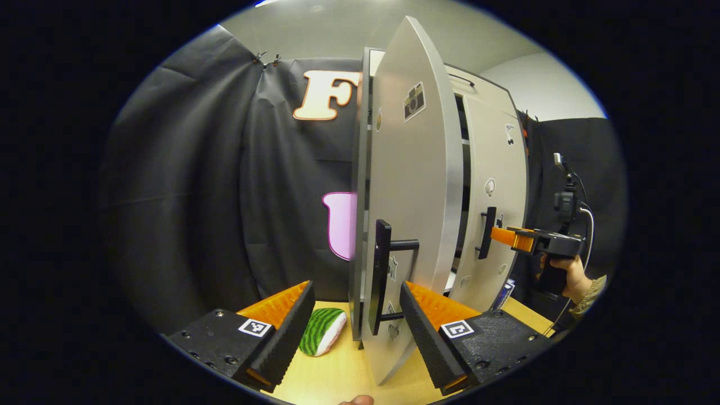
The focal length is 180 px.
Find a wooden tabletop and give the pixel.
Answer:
(337, 371)

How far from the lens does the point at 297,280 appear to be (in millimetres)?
683

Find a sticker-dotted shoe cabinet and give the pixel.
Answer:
[417, 185]

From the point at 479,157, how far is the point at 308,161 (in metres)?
0.541

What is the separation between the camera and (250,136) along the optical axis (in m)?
0.520

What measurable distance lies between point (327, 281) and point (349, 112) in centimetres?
77.8

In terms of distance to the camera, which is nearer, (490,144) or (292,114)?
(490,144)

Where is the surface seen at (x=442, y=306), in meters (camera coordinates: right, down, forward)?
(0.050, 0.071, 0.086)

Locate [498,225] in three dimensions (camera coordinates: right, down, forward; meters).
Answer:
(0.366, 0.059, 0.373)

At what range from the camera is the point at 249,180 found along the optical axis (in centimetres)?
54.4

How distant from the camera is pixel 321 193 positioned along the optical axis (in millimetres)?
633

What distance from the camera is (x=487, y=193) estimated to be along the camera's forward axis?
14.20 inches

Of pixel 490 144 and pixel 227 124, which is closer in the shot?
pixel 490 144

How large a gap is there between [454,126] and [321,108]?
0.636m

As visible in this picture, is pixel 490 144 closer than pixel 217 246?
Yes

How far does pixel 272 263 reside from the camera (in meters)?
0.624

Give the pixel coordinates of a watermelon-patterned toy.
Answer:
(322,331)

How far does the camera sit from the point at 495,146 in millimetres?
350

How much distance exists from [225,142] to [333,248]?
58.8 centimetres

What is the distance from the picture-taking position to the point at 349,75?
0.559 meters
